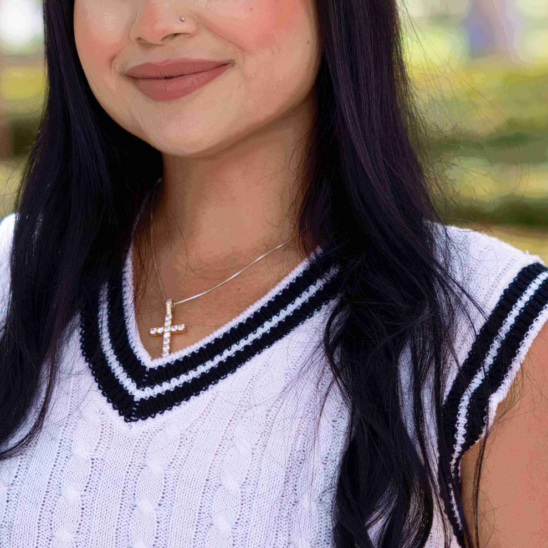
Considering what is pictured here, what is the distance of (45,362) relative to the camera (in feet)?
6.13

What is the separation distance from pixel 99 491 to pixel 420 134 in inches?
29.4

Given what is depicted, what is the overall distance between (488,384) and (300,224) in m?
0.41

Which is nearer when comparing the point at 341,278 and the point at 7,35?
the point at 341,278

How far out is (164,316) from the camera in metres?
1.91

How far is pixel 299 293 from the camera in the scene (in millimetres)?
1839

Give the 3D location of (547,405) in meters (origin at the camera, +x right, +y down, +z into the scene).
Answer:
(0.35, 0.17, 1.63)

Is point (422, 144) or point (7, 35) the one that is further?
point (7, 35)

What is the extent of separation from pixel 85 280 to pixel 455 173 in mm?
5254

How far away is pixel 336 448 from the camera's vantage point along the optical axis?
5.58ft

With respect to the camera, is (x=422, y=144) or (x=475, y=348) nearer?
(x=475, y=348)

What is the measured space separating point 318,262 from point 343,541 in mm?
424

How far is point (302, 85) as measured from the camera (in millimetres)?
1789

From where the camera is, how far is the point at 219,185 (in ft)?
6.34

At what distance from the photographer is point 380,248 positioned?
1802mm

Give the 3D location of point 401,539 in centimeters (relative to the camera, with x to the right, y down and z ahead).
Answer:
(16, 34, 164)

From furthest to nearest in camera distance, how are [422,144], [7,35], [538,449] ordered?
1. [7,35]
2. [422,144]
3. [538,449]

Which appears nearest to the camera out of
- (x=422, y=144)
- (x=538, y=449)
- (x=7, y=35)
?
(x=538, y=449)

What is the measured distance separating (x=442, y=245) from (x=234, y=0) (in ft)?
1.49

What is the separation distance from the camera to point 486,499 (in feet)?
5.32

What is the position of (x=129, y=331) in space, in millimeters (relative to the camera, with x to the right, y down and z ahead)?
(-216, 85, 1892)

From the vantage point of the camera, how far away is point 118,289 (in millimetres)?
1981

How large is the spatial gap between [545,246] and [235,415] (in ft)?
15.5
